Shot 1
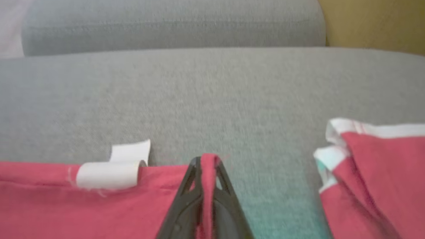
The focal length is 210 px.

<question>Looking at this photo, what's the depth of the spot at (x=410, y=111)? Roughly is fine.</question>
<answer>Close to 183 mm.</answer>
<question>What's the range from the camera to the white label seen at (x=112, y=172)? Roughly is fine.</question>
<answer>Roughly 113 mm.</answer>
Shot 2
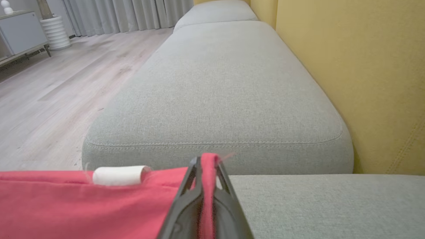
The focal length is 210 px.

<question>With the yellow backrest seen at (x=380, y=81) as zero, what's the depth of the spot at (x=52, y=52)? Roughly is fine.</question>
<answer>I'd say 2296 mm.</answer>
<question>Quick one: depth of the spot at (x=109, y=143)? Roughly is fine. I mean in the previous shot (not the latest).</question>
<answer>141 mm from the camera.</answer>
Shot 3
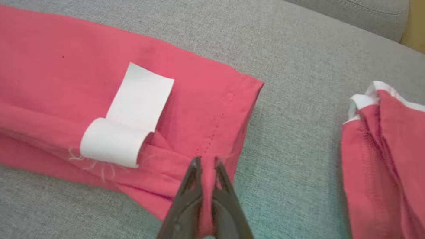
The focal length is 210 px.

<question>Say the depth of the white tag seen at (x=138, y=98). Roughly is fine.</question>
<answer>125 mm.</answer>
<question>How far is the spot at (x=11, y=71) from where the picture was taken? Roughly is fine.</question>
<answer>135 mm, roughly.</answer>
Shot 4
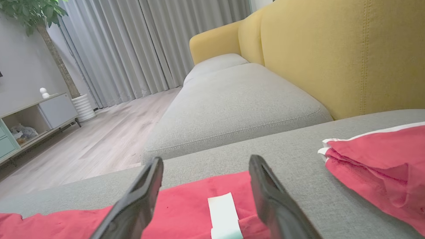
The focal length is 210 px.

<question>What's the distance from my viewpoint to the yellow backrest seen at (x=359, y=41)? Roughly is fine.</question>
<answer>About 490 mm.</answer>
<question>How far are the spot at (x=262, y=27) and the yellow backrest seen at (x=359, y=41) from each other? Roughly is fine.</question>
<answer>It's about 1017 mm.</answer>
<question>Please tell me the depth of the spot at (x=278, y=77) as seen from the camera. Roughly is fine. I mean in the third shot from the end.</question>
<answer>558 mm or so.</answer>
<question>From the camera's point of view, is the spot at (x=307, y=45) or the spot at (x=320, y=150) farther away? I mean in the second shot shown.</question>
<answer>I'd go with the spot at (x=307, y=45).</answer>
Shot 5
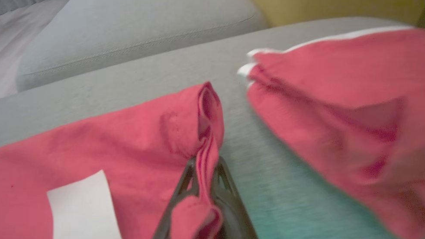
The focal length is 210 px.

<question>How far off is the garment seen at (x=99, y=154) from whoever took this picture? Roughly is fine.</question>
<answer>It's about 129 mm away.</answer>
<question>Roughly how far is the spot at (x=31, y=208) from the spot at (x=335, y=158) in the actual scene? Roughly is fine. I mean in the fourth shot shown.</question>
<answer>roughly 524 mm</answer>
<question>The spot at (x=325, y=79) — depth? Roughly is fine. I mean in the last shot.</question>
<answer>It's about 122 mm away.</answer>
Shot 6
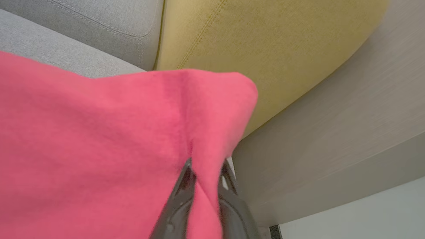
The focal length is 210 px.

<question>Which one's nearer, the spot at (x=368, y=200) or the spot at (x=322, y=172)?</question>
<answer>The spot at (x=322, y=172) is the nearer one.</answer>
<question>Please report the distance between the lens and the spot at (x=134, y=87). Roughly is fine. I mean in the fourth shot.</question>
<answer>Close to 3750 mm.</answer>
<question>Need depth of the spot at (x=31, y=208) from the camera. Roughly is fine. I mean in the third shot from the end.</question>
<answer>372 mm, roughly.</answer>
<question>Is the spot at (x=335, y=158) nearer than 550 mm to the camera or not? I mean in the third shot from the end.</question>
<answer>yes</answer>
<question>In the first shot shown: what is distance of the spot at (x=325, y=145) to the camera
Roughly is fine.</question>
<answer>Looks like 151 mm.</answer>
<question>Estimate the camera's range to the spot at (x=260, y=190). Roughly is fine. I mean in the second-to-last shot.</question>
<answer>About 119 mm.</answer>
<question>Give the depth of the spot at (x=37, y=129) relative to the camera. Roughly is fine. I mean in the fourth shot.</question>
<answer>Its depth is about 2360 mm.</answer>
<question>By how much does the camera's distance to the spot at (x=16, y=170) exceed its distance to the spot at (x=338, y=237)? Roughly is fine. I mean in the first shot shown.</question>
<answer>That's about 23 mm.</answer>
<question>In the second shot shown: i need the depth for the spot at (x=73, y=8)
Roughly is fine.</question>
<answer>Roughly 3195 mm.</answer>
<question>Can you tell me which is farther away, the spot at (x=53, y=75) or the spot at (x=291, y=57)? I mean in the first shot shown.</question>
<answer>The more distant is the spot at (x=291, y=57).</answer>
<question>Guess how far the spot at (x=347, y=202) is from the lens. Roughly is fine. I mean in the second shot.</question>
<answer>I'd say 231 mm.</answer>
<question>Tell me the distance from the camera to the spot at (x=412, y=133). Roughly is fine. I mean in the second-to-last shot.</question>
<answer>Depth: 73 mm.</answer>
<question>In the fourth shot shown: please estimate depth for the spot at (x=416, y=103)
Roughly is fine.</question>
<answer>Looks like 495 mm.</answer>
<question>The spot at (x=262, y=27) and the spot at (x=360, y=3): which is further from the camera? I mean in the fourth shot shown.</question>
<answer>The more distant is the spot at (x=262, y=27).</answer>
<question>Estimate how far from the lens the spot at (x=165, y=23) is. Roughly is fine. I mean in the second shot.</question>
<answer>Around 3267 mm.</answer>
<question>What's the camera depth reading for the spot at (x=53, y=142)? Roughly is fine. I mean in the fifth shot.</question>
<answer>The spot at (x=53, y=142) sits about 135 mm away.</answer>
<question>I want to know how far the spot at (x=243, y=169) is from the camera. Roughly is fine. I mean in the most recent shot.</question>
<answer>About 594 mm from the camera.</answer>
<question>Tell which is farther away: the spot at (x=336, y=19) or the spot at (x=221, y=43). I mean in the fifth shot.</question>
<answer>The more distant is the spot at (x=336, y=19).</answer>
